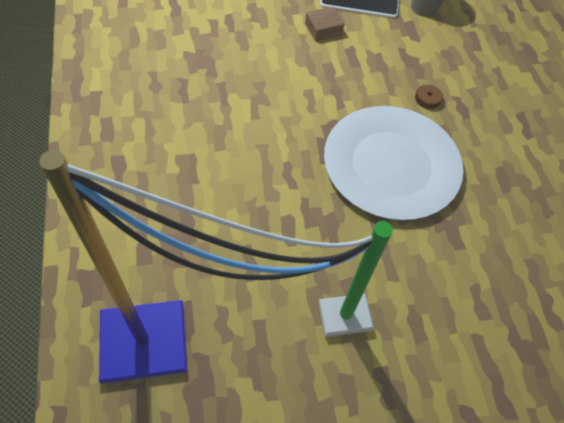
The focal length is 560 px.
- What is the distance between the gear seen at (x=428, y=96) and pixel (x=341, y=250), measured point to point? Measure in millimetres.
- About 355 millimetres.
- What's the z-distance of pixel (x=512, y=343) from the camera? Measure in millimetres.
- About 791 millimetres.
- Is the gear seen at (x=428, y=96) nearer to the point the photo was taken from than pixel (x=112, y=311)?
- No.
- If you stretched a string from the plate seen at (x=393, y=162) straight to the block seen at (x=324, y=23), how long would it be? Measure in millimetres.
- About 326 millimetres.
